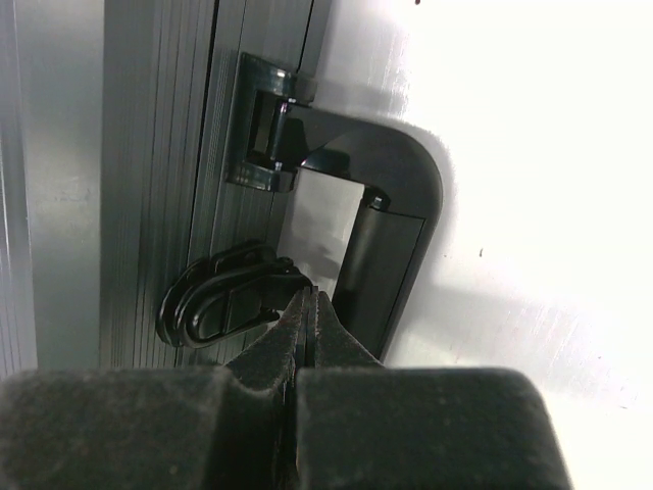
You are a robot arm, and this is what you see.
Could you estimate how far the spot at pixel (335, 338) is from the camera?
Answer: 9.7 cm.
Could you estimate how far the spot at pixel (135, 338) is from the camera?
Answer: 13.0 cm.
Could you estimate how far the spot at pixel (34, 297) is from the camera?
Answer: 10.7 cm.
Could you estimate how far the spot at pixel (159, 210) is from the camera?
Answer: 11.9 cm.
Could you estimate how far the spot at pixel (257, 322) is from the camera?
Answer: 16.4 cm.
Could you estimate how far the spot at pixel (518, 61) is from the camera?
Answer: 11.9 cm.
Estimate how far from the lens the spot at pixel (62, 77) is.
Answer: 8.8 cm.
